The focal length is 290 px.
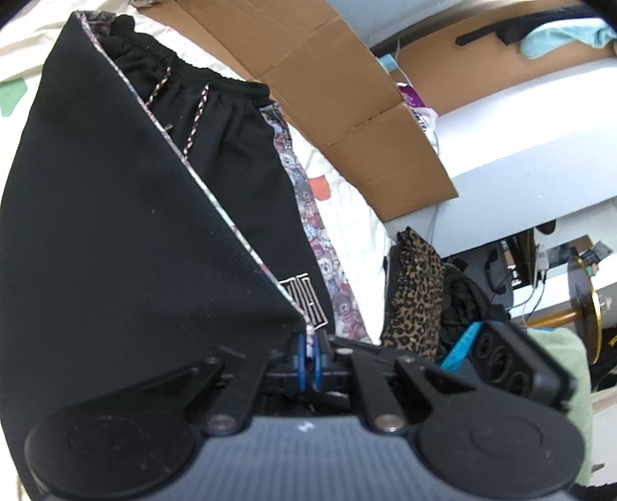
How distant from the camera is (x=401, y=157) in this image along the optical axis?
1.765 feet

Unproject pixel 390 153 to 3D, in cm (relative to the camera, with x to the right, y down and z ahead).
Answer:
(17.2, -24.4, 54.1)

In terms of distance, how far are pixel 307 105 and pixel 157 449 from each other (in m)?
0.614

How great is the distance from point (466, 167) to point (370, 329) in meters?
0.422

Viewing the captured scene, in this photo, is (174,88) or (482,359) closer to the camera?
(482,359)

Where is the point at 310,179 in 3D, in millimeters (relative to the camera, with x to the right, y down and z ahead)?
(5, -166, 501)

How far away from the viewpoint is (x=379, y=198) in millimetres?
640

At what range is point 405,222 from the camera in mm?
677

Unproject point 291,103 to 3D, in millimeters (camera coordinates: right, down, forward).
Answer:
(-34, -354, 530)

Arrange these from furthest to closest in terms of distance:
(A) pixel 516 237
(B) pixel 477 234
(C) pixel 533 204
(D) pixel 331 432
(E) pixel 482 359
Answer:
(A) pixel 516 237 > (B) pixel 477 234 > (C) pixel 533 204 > (E) pixel 482 359 > (D) pixel 331 432

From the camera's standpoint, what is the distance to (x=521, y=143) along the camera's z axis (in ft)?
1.491

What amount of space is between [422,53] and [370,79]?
1.170ft

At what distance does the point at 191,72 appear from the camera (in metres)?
0.301

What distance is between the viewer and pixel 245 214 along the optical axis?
0.342 m

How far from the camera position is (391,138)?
20.20 inches

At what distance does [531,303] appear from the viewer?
94.4cm

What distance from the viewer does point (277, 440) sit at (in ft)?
0.175

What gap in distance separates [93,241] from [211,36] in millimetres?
555

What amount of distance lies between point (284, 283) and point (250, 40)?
50.7cm

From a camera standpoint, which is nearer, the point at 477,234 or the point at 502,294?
the point at 477,234

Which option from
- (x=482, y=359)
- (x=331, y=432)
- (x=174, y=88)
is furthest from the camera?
(x=174, y=88)

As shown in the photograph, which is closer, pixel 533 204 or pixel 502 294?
pixel 533 204

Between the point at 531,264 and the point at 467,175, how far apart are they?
0.583 metres
